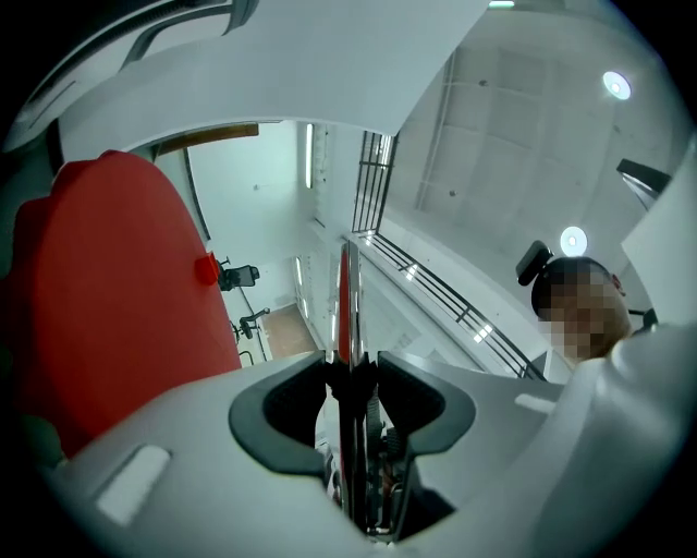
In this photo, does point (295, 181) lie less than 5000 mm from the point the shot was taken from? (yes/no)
Yes.
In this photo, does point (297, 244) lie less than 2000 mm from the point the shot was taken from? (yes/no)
No.
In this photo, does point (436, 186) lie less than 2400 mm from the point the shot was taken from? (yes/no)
No.
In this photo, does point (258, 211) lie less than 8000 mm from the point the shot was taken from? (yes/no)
Yes.
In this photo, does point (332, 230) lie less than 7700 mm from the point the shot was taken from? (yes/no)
Yes.
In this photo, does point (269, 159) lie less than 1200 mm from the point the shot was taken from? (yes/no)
No.
